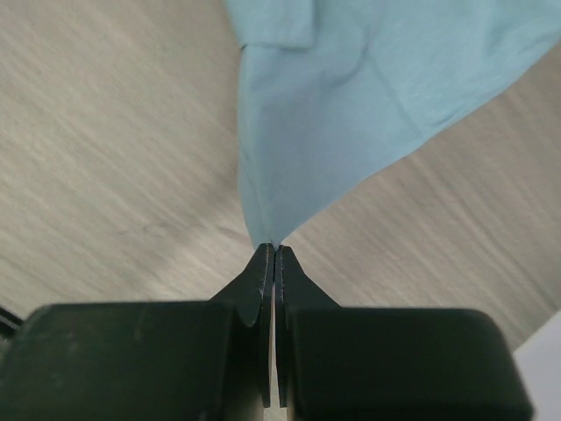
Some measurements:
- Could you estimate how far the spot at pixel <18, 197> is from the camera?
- 22.8 centimetres
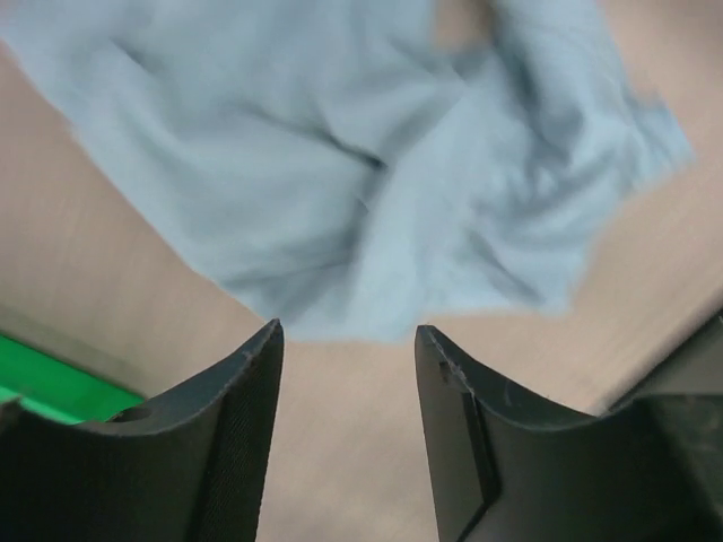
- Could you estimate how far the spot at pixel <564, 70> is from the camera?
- 26.4 centimetres
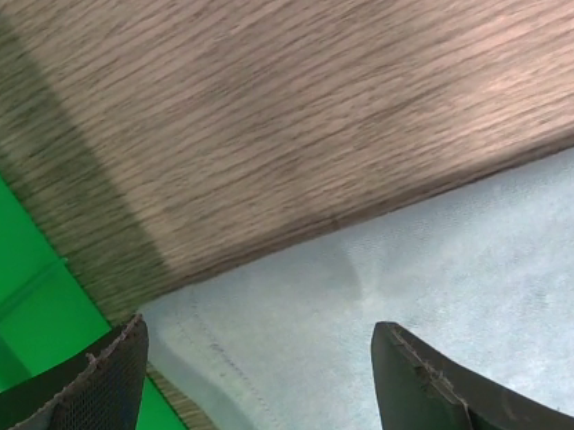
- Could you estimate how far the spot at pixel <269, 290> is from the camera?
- 16.8 centimetres
